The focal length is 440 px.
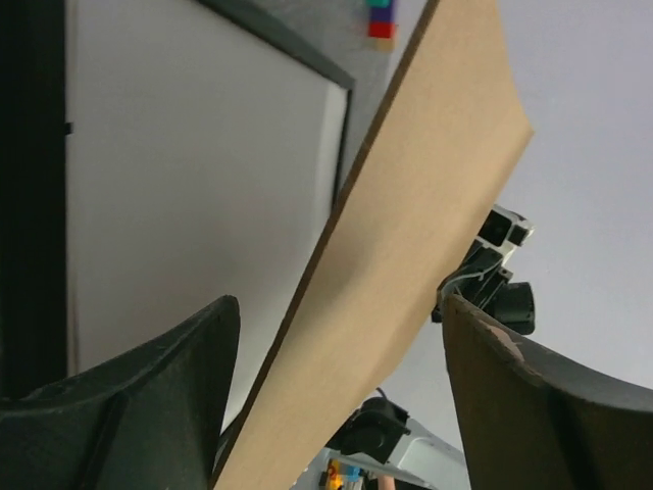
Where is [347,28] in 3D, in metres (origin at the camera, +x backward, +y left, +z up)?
(-0.516, -0.025, 0.255)

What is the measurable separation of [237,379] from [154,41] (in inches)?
11.24

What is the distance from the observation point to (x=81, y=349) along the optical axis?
0.208 meters

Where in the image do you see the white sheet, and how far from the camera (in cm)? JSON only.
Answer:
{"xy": [202, 184], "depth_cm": 28.1}

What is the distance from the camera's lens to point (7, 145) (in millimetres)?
153

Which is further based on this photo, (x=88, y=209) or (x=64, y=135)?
(x=88, y=209)

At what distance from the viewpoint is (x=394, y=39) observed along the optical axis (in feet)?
2.177

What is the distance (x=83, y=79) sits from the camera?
0.180 metres

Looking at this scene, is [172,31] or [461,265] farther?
[461,265]

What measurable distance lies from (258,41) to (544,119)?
2.152 feet

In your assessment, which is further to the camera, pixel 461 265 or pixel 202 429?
pixel 461 265

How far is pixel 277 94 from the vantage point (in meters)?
0.361

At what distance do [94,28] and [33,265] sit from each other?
97mm

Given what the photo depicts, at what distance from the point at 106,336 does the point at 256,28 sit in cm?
21.8

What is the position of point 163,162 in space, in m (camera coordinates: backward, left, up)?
(-0.239, 0.087, 0.044)

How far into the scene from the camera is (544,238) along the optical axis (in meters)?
0.818

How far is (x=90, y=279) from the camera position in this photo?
0.205 meters

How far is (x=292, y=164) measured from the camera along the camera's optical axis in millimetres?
428
